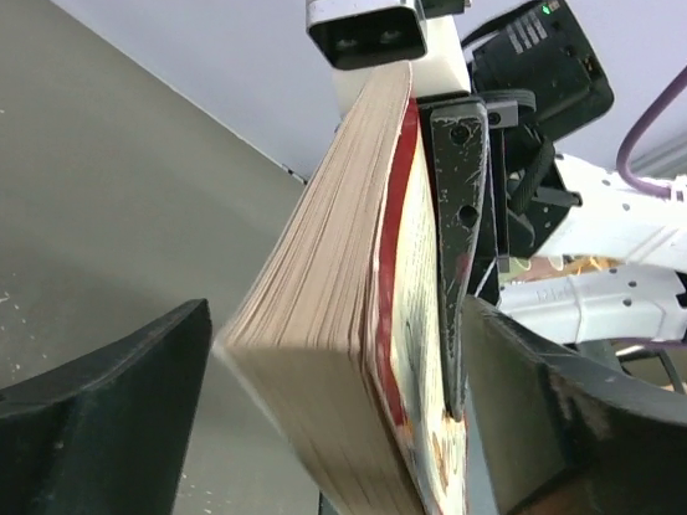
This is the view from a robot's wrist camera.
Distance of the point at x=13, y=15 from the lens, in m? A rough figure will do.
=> 0.45 m
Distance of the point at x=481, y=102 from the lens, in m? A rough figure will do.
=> 0.20 m
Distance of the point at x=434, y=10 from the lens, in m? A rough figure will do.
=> 0.19 m
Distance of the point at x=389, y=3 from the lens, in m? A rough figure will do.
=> 0.17 m
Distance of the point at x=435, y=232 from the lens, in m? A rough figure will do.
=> 0.20 m
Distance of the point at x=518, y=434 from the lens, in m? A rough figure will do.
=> 0.10 m
